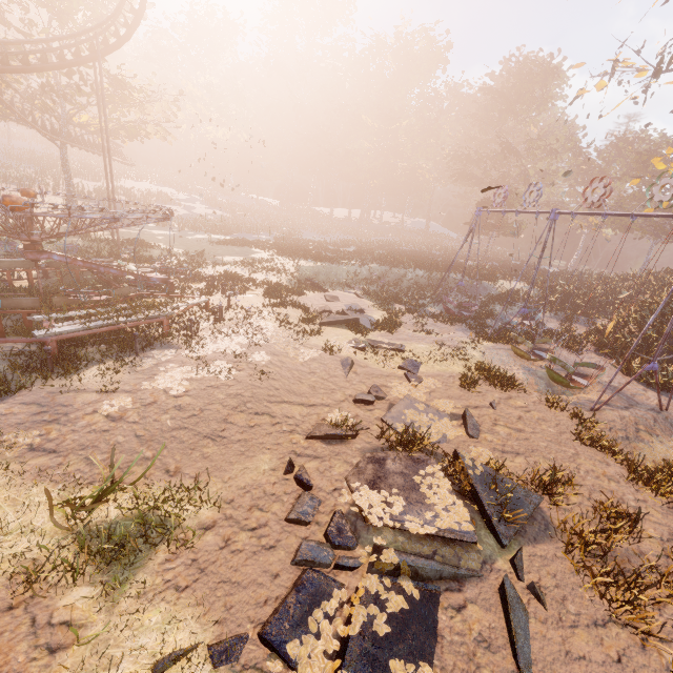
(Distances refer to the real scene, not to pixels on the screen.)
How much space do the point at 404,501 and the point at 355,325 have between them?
10.7 metres

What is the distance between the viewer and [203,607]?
14.3 ft

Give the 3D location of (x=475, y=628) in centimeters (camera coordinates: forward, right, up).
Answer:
(456, 189, -396)

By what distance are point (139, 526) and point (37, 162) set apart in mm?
61241

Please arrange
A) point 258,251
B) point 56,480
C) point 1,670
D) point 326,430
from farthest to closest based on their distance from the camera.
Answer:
1. point 258,251
2. point 326,430
3. point 56,480
4. point 1,670

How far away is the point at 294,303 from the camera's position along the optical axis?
16828 millimetres

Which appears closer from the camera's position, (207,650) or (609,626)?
(207,650)

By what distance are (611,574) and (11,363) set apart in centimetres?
1370

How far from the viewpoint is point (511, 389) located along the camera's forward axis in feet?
36.8

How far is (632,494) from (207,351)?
11.6 metres

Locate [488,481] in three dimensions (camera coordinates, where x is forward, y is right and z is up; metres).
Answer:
(6.77, 3.06, -2.91)

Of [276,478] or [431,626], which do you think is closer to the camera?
[431,626]

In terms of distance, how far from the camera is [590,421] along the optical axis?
10008 millimetres

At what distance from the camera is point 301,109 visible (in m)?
57.2

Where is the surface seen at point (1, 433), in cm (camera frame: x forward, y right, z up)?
(656, -653, -190)

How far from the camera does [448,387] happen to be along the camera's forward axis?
1123 centimetres

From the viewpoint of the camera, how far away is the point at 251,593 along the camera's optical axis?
4.65 meters

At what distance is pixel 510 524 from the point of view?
20.0 ft

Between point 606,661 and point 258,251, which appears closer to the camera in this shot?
point 606,661

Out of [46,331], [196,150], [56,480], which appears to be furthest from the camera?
[196,150]

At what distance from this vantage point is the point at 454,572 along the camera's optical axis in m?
5.16

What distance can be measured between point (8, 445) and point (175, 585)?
14.9 feet

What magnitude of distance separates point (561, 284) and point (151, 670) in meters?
32.4
